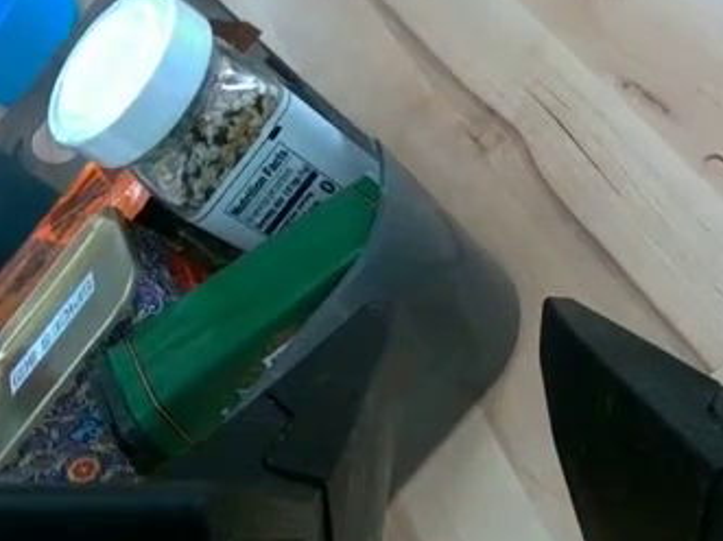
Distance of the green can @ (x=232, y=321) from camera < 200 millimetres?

Yep.

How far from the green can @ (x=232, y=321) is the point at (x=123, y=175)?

It's about 96 millimetres.

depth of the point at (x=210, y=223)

Roughly 185 millimetres.

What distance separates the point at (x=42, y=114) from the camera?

Around 277 millimetres.

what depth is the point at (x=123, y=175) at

231 millimetres from the camera.

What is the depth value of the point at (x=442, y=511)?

197 millimetres, roughly.

